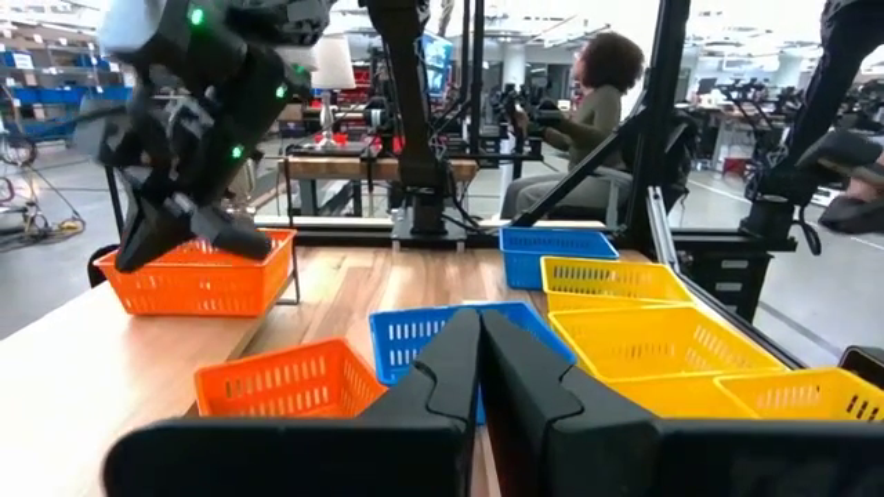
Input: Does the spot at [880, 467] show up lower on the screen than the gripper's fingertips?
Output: yes
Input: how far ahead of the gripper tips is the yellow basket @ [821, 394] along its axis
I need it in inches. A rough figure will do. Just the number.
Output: 8
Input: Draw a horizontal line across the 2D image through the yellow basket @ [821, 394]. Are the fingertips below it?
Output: no
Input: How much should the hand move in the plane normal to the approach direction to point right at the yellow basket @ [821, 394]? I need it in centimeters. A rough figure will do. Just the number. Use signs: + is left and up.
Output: [-29, -17]
